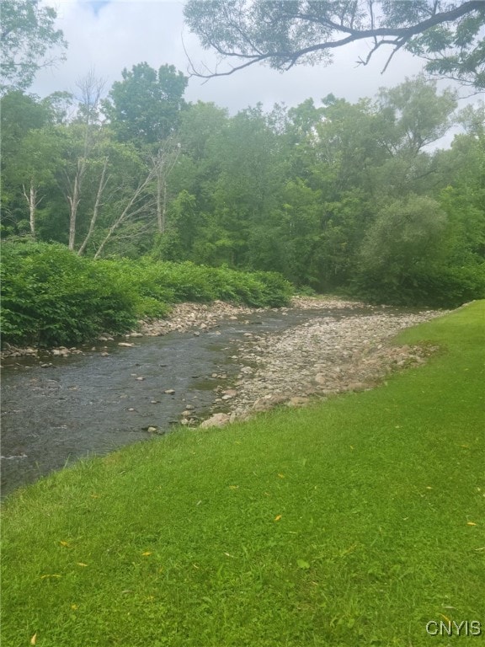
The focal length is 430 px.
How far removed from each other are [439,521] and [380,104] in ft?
127

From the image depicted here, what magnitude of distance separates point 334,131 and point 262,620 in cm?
4156

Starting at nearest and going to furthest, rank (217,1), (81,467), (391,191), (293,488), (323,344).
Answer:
(293,488) < (81,467) < (217,1) < (323,344) < (391,191)

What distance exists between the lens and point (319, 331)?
1822 cm

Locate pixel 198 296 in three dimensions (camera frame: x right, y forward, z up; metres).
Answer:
(-2.53, 24.50, 1.52)

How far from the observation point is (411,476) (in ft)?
14.3

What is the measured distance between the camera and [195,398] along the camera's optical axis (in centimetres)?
893

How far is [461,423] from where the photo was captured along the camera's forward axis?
18.8 ft

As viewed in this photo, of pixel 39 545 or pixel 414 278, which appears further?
pixel 414 278

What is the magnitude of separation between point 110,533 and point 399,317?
2392 cm

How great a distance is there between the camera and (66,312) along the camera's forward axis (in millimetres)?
13266

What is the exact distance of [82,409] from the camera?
8.00 meters

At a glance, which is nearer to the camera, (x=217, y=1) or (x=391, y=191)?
(x=217, y=1)

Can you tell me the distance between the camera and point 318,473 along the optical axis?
443cm

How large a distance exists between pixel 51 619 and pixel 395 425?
179 inches

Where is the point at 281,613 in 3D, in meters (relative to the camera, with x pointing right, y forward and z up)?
(0.25, 2.71, -1.84)

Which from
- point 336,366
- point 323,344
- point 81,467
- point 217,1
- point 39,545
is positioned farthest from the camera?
point 323,344

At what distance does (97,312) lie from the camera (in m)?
14.8

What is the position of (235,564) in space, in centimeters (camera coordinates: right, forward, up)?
(-5, 313, -176)

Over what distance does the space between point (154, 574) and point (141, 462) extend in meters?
2.26

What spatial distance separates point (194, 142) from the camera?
4153 cm

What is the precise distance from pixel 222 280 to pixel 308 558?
79.6 feet

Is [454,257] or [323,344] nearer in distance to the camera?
[323,344]
